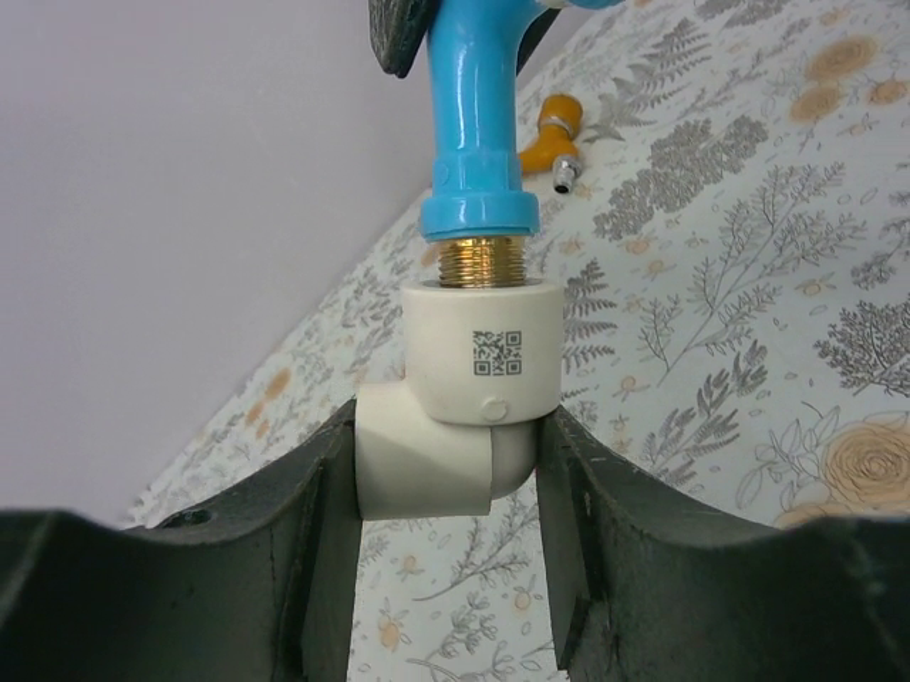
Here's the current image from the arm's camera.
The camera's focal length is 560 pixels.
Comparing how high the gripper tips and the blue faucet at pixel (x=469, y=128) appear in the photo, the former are lower.
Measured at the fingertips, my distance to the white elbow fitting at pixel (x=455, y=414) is 3cm.
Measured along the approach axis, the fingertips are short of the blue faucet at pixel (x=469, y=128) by 3cm.
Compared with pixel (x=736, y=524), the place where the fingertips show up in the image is higher.
